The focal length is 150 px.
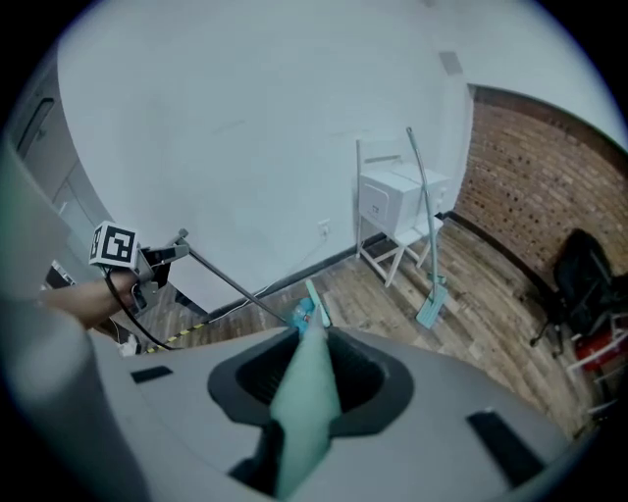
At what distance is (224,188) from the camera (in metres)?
0.574

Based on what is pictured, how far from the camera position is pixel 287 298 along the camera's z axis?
1.046 meters

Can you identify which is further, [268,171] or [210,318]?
[210,318]

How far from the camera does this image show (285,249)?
92.1 cm

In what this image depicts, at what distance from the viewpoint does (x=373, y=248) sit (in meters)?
1.256

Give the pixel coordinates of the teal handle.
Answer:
(307,403)

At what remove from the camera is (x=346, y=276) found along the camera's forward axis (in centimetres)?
110.1

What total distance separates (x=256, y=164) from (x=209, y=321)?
3.884 feet

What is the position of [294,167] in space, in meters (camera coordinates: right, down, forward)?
(-0.096, -0.409, 0.652)

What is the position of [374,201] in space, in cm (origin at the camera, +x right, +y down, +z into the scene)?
(30.7, -26.2, 71.4)

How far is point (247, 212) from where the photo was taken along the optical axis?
687 millimetres

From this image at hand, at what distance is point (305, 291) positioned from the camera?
106.5cm

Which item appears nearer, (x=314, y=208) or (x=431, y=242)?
(x=431, y=242)

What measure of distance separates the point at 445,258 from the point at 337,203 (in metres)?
1.064

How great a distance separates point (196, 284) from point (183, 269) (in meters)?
0.145

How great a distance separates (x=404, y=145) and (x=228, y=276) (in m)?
1.457

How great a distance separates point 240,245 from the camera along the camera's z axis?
773mm

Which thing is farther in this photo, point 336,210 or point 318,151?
point 336,210
